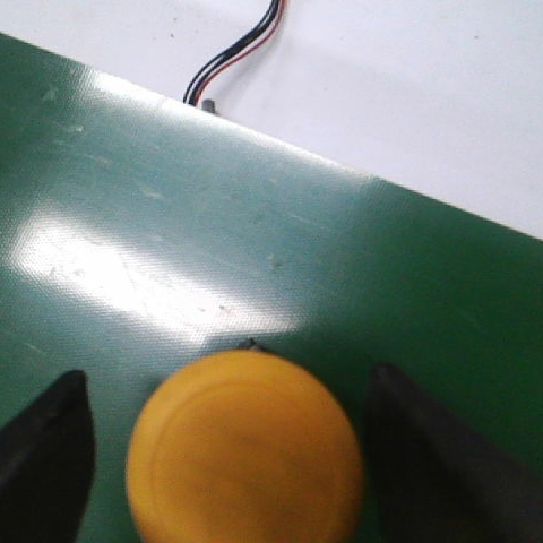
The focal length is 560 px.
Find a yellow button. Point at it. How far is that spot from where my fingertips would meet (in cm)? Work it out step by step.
Where the fingertips would meet: at (240, 411), depth ≈ 11.7 cm
Yellow button: at (246, 453), depth ≈ 10.6 cm
Ahead = object depth - fingertip depth = 10.6 - 11.7 = -1.1 cm
Right of the fingertips ≈ 0.1 cm
Down from the fingertips ≈ 0.5 cm
Straight-line distance = sqrt(ahead^2 + right^2 + down^2) = sqrt((-1.1)^2 + 0.1^2 + 0.5^2) = 1.2 cm
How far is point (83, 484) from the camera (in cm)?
10.5
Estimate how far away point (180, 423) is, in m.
0.11
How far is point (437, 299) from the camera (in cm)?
16.3
